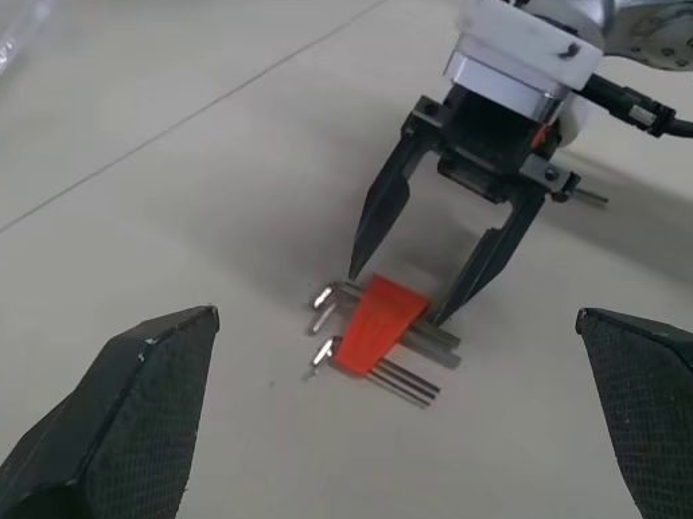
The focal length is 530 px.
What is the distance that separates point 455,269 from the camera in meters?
0.26

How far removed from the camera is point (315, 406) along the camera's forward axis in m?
0.21

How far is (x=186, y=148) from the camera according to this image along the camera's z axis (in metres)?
0.31

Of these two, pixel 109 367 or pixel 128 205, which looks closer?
pixel 109 367

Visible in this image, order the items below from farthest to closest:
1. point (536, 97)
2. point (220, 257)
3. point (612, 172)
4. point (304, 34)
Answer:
point (304, 34), point (612, 172), point (220, 257), point (536, 97)

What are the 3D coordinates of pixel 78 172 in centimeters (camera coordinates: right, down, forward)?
(-14.6, -4.7, 29.2)

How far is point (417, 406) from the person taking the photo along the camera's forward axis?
211mm

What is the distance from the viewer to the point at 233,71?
376mm

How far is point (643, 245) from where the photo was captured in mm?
284

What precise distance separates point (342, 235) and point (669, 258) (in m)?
0.17

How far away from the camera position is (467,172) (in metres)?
0.24

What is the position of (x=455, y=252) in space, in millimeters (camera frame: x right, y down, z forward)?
(55, -3, 269)

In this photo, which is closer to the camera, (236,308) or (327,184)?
(236,308)

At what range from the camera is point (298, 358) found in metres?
0.22

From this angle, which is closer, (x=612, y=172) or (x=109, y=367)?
(x=109, y=367)

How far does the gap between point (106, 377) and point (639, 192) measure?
328 millimetres

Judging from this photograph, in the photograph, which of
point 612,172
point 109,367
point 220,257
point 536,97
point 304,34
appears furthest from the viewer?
point 304,34

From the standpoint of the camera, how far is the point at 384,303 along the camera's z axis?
9.40 inches

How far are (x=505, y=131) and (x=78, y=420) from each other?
19.7 cm

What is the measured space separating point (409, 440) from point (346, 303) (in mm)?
70

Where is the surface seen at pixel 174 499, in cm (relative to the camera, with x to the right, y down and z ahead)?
(-2.5, 3.5, 7.6)

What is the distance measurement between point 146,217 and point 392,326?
13.8 cm

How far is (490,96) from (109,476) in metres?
0.19
